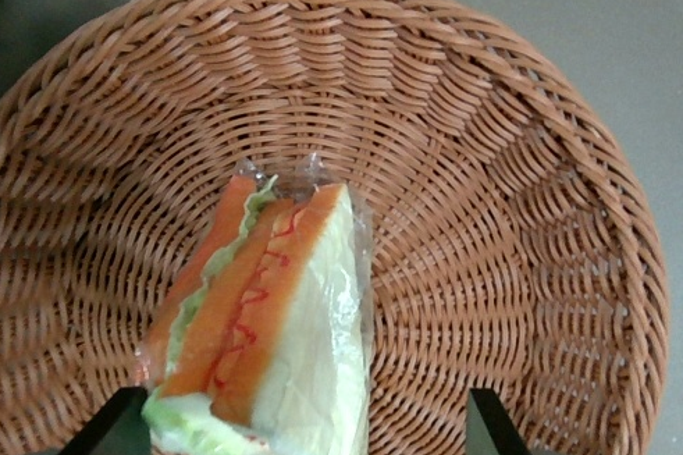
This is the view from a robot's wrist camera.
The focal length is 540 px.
### In the camera on the hand, the basket @ 530,235 is how much up or down from the gripper center line? Round it.
Looks like 3 cm up.

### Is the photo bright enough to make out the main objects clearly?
Yes, the lighting is good enough to see the main objects clearly.

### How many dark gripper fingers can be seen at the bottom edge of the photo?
Two dark gripper fingers can be seen.

### How far left or right should I steer the arm to line up with the basket @ 530,235? Round it.
9 cm right.

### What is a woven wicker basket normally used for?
Holding or carrying things

### If the hand keeps moving straight where it points, how far until the fingertips are level with the basket @ 530,235? Round it.
About 9 cm, forward only.

